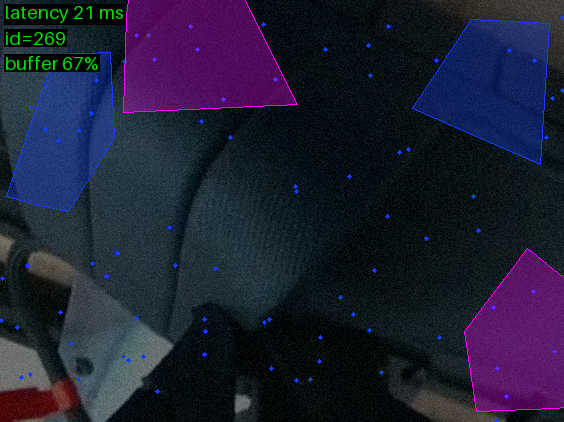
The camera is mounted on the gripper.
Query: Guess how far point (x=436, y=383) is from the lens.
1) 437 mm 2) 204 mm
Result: 2
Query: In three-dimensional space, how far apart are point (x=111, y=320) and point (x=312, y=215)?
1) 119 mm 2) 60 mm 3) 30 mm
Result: 1
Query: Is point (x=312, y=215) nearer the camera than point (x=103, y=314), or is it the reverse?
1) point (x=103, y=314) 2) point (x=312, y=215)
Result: 2
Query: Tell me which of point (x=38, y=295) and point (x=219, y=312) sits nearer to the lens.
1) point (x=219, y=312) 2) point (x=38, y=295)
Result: 1
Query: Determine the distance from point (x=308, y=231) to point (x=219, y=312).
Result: 20 mm
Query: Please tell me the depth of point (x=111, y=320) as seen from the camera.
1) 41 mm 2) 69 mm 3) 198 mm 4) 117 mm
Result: 3
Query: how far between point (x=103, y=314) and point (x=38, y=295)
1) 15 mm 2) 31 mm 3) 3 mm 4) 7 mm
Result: 2
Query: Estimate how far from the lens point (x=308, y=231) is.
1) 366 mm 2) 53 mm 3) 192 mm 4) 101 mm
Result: 4
